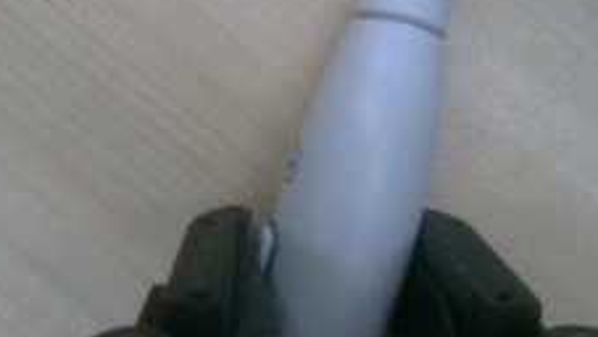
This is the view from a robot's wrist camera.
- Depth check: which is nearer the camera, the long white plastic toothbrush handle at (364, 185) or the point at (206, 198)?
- The closer one is the long white plastic toothbrush handle at (364, 185).
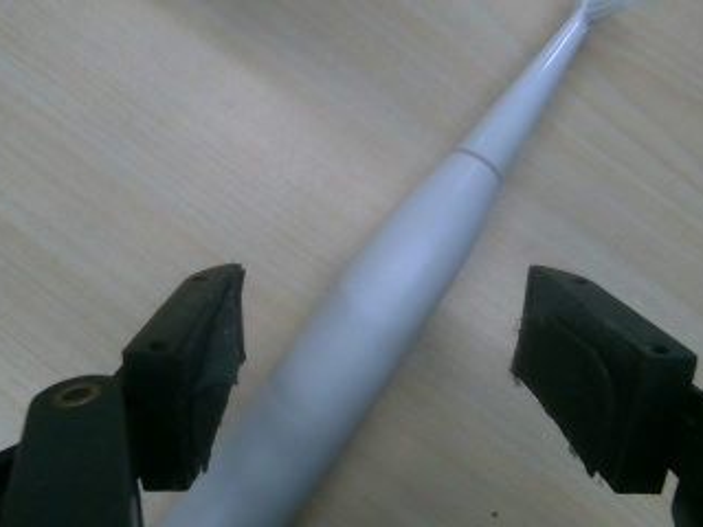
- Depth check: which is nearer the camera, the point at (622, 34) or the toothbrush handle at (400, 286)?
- The closer one is the toothbrush handle at (400, 286).
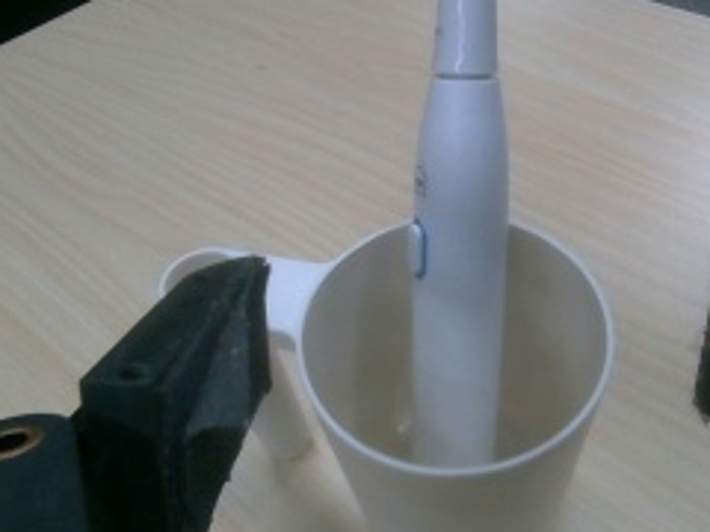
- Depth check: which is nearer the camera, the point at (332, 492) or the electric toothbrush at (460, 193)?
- The closer one is the electric toothbrush at (460, 193).
